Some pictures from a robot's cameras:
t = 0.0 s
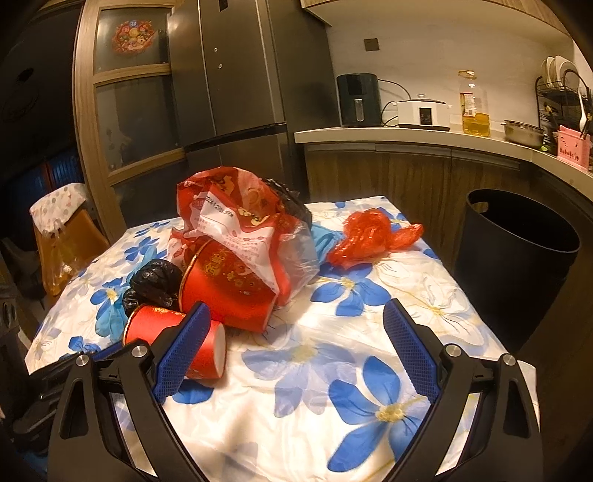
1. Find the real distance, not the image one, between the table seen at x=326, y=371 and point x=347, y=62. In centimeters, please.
Roughly 153.0 centimeters.
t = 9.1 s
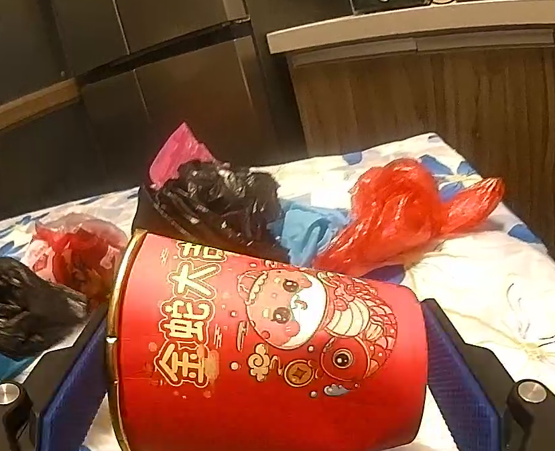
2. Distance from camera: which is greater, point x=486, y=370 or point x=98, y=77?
Point x=98, y=77.
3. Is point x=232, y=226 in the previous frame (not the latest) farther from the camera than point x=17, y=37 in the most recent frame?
No.
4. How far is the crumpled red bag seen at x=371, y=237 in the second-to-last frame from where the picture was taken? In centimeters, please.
Roughly 27.6 centimeters.
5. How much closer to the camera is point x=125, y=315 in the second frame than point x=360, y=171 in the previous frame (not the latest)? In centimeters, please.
75.9 centimeters.
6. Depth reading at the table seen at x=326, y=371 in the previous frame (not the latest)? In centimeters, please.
Roughly 17.0 centimeters.
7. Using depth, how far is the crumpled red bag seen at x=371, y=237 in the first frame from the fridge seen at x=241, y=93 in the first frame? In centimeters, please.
Roughly 87.2 centimeters.
